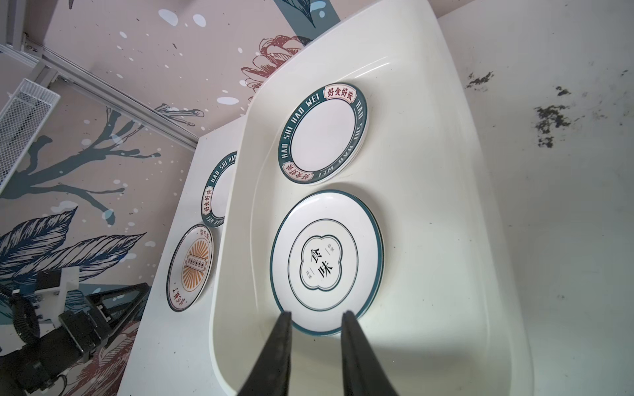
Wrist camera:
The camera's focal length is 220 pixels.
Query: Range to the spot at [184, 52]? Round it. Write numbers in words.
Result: fifty centimetres
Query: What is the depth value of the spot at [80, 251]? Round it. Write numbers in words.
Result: fifty-six centimetres
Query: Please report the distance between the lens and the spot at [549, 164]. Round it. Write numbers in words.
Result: twenty-two centimetres
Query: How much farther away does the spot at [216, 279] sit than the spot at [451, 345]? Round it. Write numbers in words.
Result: ten centimetres
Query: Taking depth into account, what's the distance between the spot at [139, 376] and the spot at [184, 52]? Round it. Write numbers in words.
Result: sixty-nine centimetres
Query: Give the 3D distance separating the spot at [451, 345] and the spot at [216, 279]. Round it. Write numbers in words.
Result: twenty-nine centimetres
